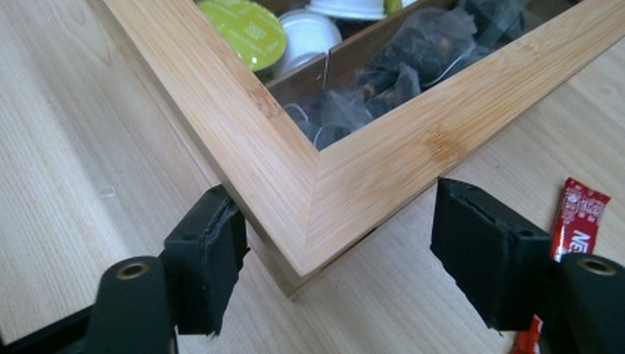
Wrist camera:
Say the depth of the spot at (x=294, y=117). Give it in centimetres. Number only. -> 16.0
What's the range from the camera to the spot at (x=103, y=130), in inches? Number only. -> 8.5
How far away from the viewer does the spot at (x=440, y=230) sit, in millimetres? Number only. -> 92
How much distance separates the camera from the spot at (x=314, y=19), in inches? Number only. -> 7.2
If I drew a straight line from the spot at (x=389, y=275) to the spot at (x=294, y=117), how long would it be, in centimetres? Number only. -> 10.7
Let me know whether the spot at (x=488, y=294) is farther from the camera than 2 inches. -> Yes.
